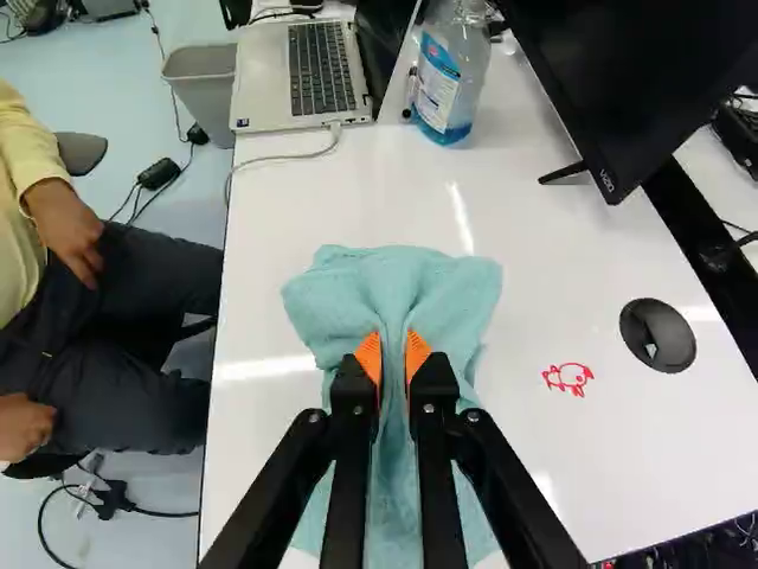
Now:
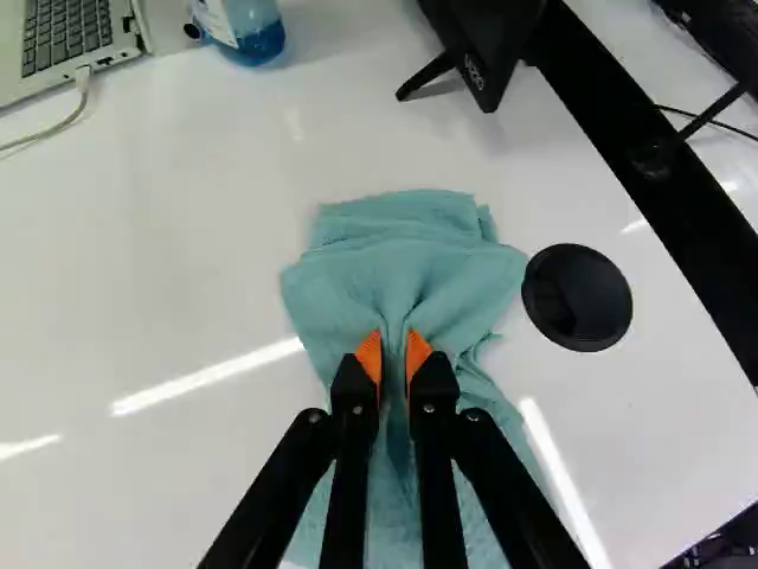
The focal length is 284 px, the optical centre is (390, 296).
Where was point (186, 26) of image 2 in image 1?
[405, 110]
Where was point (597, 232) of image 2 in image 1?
[674, 296]
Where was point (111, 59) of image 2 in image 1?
[354, 120]
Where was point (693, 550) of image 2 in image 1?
[729, 523]
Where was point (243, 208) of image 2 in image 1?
[436, 231]
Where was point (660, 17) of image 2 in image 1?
[730, 160]
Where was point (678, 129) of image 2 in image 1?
[735, 239]
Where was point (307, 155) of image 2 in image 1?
[478, 207]
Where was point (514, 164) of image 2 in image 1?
[618, 240]
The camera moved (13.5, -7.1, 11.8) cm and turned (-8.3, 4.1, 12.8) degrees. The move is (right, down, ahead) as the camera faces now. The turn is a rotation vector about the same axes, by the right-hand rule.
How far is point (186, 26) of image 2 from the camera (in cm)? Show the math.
In image 1: (405, 110)
Lens distortion: too large to triangulate
Depth ≈ 28.9 cm
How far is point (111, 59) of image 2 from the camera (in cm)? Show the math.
In image 1: (354, 120)
Lens distortion: too large to triangulate
Depth ≈ 27.8 cm
